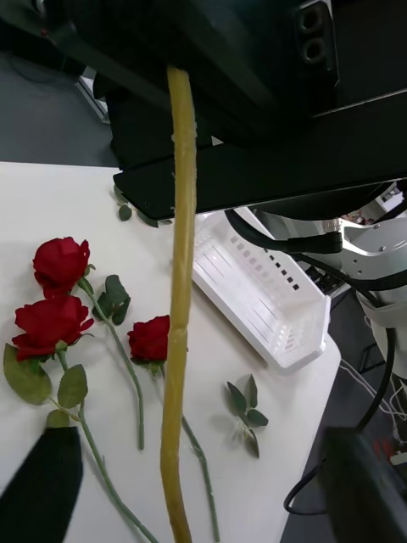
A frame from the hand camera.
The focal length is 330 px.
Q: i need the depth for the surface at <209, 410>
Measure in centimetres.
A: Looks like 53.2 centimetres.
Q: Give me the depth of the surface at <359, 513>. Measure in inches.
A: I'd say 3.3 inches.
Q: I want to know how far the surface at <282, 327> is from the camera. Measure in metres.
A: Estimated at 0.827 metres.
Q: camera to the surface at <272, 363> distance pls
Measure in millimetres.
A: Roughly 674 millimetres.
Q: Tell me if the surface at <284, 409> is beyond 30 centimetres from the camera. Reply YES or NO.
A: YES
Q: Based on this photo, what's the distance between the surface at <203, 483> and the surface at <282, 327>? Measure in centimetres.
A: Estimated: 45.1 centimetres.
